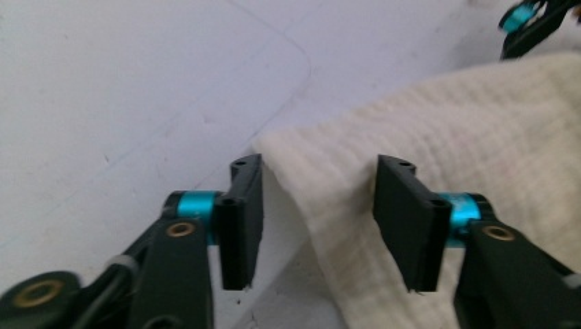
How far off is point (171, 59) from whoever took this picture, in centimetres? 16.7 centimetres
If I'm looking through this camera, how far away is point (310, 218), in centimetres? 10.6 centimetres
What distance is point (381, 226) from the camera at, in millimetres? 98 millimetres
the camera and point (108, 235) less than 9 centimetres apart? no
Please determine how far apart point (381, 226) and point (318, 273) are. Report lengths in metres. 0.030 metres
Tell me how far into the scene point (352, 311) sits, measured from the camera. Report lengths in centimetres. 9.6 centimetres
